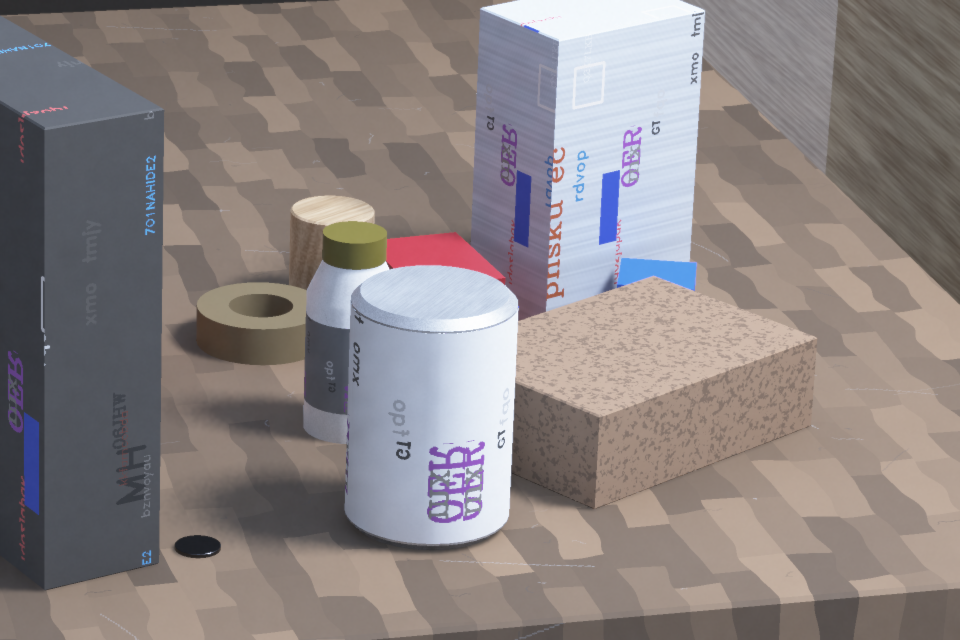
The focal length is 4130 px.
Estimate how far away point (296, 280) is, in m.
2.087
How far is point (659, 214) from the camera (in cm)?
208.6
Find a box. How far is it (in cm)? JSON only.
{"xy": [651, 389], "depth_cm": 189.0}
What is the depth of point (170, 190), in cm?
225.1
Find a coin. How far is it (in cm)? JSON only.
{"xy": [197, 546], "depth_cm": 181.8}
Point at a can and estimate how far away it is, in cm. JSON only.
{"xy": [430, 406], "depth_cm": 179.9}
